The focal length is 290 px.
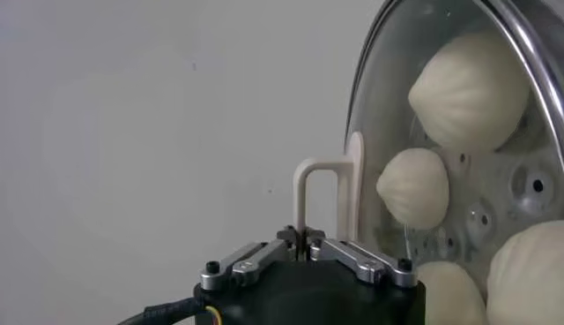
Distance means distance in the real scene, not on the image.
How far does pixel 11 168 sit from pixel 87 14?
0.31 meters

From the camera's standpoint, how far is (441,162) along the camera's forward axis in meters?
0.25

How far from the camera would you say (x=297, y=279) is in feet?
0.50

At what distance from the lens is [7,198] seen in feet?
1.75

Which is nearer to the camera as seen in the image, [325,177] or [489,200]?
[489,200]

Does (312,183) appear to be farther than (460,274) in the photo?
Yes

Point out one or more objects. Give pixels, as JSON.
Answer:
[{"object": "round glass lid", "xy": [441, 133]}]

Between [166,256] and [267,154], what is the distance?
283mm

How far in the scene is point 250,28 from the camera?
498 mm

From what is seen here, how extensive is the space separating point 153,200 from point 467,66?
1.732 ft

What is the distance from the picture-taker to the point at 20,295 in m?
0.56

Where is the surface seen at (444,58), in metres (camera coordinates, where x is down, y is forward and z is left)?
(-0.066, 0.178, -0.099)

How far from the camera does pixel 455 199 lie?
0.777 ft

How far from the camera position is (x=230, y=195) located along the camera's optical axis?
540 millimetres

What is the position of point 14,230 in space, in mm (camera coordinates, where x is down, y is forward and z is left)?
(124, 544, 512)

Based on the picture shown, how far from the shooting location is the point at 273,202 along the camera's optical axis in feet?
1.79

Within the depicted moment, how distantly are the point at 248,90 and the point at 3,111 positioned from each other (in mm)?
437

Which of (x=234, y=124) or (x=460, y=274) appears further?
(x=234, y=124)
